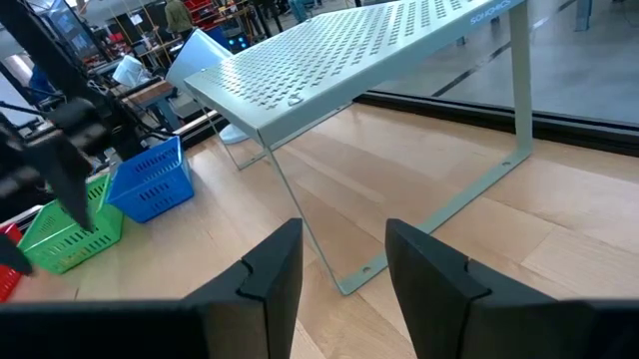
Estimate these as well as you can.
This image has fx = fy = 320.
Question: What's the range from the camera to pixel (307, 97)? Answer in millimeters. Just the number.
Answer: 188

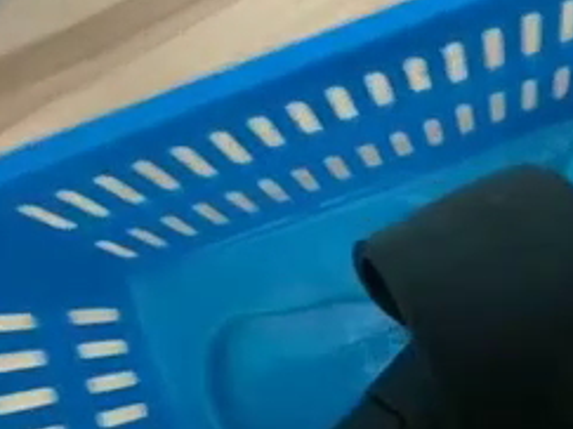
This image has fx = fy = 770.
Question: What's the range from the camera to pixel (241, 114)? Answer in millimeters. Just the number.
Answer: 127

